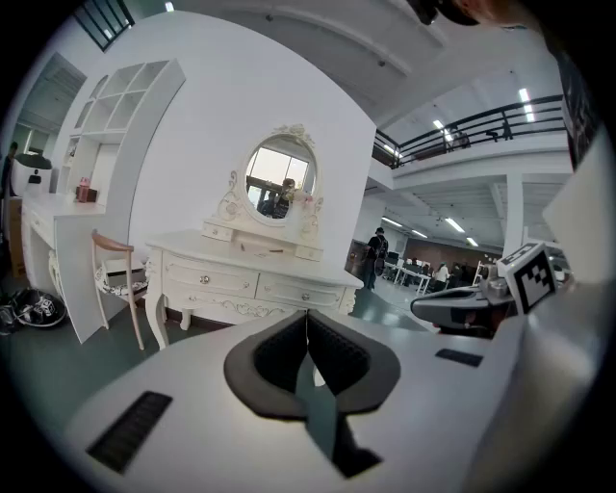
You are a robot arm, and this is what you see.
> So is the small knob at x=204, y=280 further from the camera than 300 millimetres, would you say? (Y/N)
Y
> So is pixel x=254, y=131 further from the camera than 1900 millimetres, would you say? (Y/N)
N
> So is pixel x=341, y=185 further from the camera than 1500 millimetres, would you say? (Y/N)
N
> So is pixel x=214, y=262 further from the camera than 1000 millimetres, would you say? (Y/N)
N
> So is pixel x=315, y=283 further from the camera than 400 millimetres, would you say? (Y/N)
Y
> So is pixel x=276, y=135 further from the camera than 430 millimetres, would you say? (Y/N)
Y
